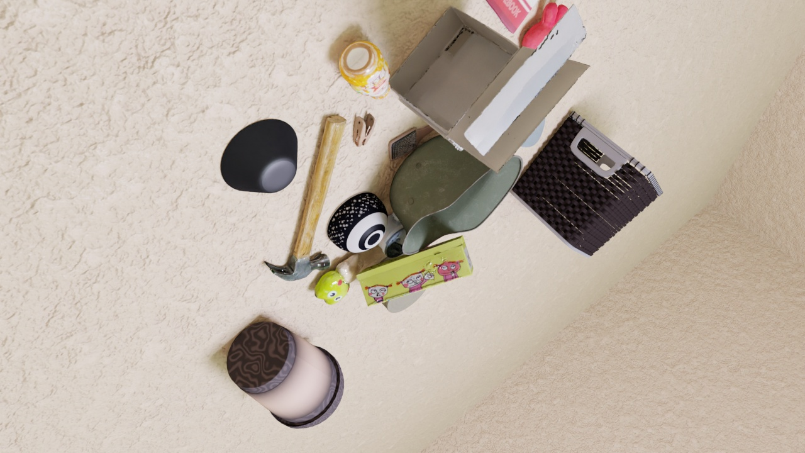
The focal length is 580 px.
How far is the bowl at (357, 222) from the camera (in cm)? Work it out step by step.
Edges: (358, 194), (358, 253)
True size across the line of sight ~ 11.0 cm
Apparent size = 253 - 194 = 59 px
Depth = focal length * true size / apparent size = 580 * 11.0 / 59 = 108.1 cm
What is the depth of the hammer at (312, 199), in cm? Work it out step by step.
Edges: (345, 119), (279, 277)
True size across the line of sight ~ 28.7 cm
Apparent size = sqrt((345 - 279)**2 + (277 - 119)**2) = 171 px
Depth = focal length * true size / apparent size = 580 * 28.7 / 171 = 97.3 cm
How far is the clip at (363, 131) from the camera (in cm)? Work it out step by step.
Edges: (366, 112), (363, 145)
True size across the line of sight ~ 5.3 cm
Apparent size = sqrt((366 - 363)**2 + (145 - 112)**2) = 33 px
Depth = focal length * true size / apparent size = 580 * 5.3 / 33 = 93.2 cm
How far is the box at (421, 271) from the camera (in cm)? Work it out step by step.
Edges: (361, 289), (468, 253)
True size across the line of sight ~ 22.6 cm
Apparent size = sqrt((468 - 361)**2 + (289 - 253)**2) = 113 px
Depth = focal length * true size / apparent size = 580 * 22.6 / 113 = 116.0 cm
